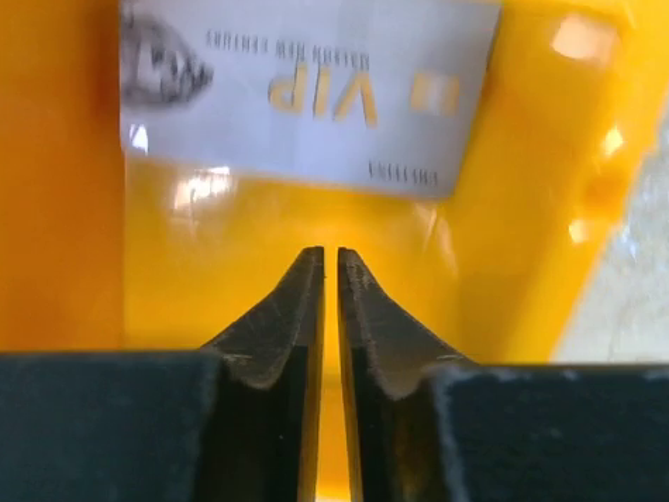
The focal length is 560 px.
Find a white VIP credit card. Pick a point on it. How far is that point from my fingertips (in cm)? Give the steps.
Where the fingertips would meet: at (330, 261), depth ≈ 14.9 cm
White VIP credit card: at (265, 66), depth ≈ 12.9 cm
Ahead = object depth - fingertip depth = 12.9 - 14.9 = -2.0 cm
Right of the fingertips ≈ -1.5 cm
Down from the fingertips ≈ -4.8 cm
Distance = √(ahead² + right² + down²) = √((-2.0)² + (-1.5)² + (-4.8)²) = 5.4 cm
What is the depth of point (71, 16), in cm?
11.7
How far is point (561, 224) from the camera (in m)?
0.090
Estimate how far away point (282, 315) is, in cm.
9.8
